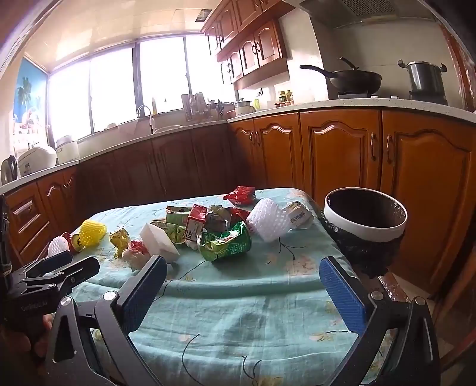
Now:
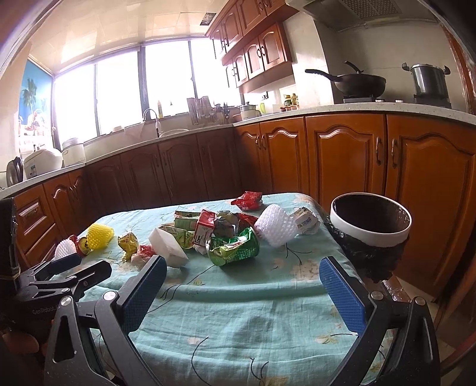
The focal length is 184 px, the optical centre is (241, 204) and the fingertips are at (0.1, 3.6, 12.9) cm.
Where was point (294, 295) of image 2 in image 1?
[287, 291]
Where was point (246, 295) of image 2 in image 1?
[238, 291]
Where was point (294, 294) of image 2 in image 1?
[287, 290]
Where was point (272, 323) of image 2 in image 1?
[264, 320]
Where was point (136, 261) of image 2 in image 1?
[126, 256]
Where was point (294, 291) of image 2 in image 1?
[287, 287]
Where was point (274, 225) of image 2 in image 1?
[267, 219]
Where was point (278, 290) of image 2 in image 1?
[271, 285]
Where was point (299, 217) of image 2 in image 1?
[292, 211]
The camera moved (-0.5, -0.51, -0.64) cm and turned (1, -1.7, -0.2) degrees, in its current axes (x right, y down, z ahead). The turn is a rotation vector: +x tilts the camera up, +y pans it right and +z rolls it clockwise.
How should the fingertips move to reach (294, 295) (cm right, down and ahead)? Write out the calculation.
In image 1: (287, 291)
Lens distortion: too large to triangulate
Depth by eye: about 21.2 cm
Right of the camera: about 7.0 cm
Down from the camera: about 11.9 cm
From the fingertips = (right, down, depth) - fingertips = (7.0, 11.9, 21.2) - (0.1, 3.6, 12.9) = (6.9, 8.3, 8.3) cm
Would the fingertips close on that exact spot? no
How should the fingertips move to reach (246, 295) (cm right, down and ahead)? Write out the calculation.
In image 1: (238, 291)
Lens distortion: small
Corrected for the turn = (238, 291) rotated by (-1, 1.7, 0.2) degrees = (243, 295)
Shift in x = 243 - 246 = -3 px, too small to triangulate
Depth by eye: about 22.6 cm
Right of the camera: about 0.8 cm
Down from the camera: about 12.3 cm
From the fingertips = (right, down, depth) - fingertips = (0.8, 12.3, 22.6) - (0.1, 3.6, 12.9) = (0.7, 8.7, 9.7) cm
Would the fingertips close on that exact spot? no
